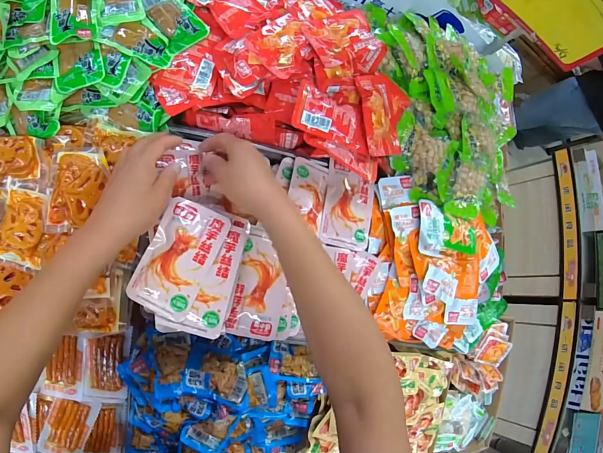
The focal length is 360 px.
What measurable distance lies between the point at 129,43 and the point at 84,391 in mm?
484

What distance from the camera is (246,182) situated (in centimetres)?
37.2

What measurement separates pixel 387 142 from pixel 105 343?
0.49 metres

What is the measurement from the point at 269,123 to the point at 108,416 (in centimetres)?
48.5

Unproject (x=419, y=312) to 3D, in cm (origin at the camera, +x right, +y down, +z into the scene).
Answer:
(18.8, 12.5, 53.1)

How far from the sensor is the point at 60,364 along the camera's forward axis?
398 mm

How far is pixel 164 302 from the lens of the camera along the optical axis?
361 mm

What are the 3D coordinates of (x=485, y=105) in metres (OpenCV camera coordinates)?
(0.340, -0.220, 0.564)

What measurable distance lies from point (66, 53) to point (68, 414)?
0.50m

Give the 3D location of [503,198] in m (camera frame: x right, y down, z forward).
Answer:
(0.380, -0.063, 0.593)

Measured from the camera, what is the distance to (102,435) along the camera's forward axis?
0.42m

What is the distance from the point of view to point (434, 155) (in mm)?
510

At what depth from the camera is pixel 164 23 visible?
1.234 feet

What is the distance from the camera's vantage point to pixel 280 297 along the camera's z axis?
0.43m

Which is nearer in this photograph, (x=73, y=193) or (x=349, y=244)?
(x=73, y=193)

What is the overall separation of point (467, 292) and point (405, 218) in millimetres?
171

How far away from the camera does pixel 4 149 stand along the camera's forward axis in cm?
29.8

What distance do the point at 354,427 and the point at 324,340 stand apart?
90mm

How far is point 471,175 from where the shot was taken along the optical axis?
0.51m
